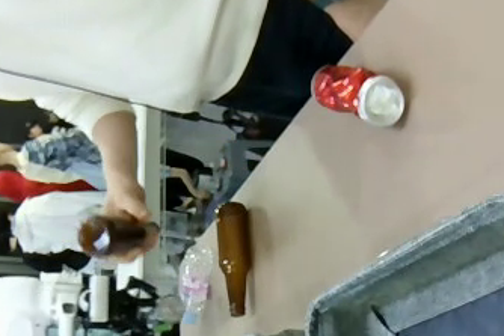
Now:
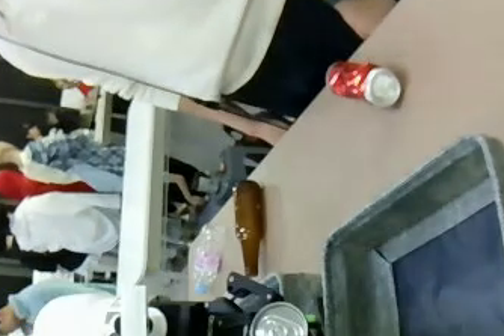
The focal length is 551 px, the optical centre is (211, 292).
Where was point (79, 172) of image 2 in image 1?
[78, 171]
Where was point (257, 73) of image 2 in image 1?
[242, 77]
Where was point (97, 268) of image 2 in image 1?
[105, 266]
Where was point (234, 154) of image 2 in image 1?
[235, 148]
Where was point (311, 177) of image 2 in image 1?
[301, 204]
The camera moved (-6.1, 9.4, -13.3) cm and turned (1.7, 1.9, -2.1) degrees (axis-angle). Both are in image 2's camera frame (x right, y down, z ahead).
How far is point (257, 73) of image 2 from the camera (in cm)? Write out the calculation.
Match in image 1: (242, 77)
Lens distortion: too large to triangulate
Depth ≈ 93.9 cm
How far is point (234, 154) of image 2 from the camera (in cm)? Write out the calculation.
Match in image 1: (235, 148)
Lens distortion: small
Corrected for the turn = (235, 148) rotated by (-1.7, -1.9, 2.1) degrees = (222, 166)
Disparity in x = 222 - 234 = -12 px
Pixels from centre = 222 - 211 = 11 px
Depth = (focal length · move right - pixels from centre · move ahead) / disparity = (551 · (-6.1) - 11 · (-13.3)) / (-12) = (-3361.1 - (-146.3)) / (-12) = -3214.8 / (-12) = 267.9 cm
